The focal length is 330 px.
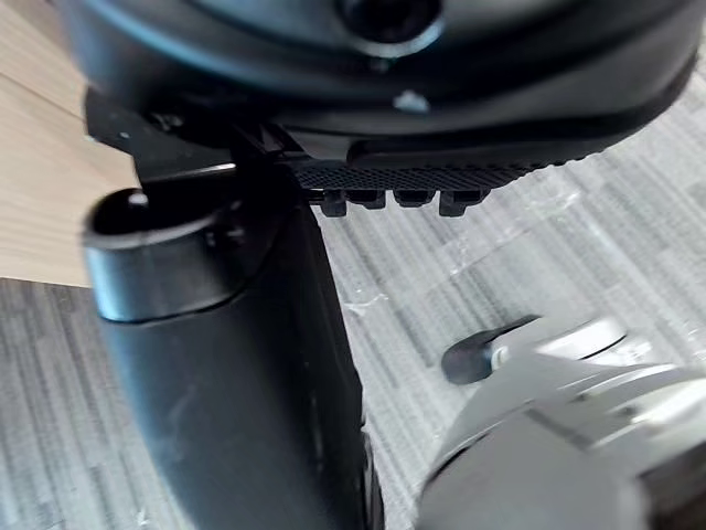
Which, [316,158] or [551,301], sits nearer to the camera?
[316,158]

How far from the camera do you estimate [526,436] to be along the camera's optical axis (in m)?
0.121

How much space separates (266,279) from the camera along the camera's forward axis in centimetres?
5.3

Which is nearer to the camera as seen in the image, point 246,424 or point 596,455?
point 246,424

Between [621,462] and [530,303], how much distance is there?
0.484 m

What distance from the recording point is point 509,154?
0.213 ft

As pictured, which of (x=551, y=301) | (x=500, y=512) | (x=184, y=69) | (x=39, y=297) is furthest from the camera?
(x=39, y=297)

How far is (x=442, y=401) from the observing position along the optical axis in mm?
549

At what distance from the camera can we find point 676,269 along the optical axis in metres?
0.493

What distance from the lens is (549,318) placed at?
0.525 metres

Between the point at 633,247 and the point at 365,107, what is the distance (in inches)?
24.49

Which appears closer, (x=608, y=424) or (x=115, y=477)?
(x=608, y=424)

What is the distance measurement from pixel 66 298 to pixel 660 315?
118.7 centimetres

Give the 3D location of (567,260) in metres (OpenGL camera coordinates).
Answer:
(0.332, 0.016, -0.531)

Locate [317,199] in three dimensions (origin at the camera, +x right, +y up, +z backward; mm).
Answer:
(-12, 20, -96)

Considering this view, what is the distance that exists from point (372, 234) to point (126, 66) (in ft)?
1.878

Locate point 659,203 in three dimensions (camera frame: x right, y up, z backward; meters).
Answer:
(0.463, 0.102, -0.510)

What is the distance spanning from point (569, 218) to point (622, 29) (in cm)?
58.3

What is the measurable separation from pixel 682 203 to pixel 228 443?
2.275 feet

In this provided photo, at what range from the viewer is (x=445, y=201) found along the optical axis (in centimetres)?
10.4

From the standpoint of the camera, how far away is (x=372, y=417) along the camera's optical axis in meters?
0.574

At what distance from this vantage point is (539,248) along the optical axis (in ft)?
1.781

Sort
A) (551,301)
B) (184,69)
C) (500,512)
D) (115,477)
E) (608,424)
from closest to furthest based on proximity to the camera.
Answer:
1. (184,69)
2. (500,512)
3. (608,424)
4. (551,301)
5. (115,477)
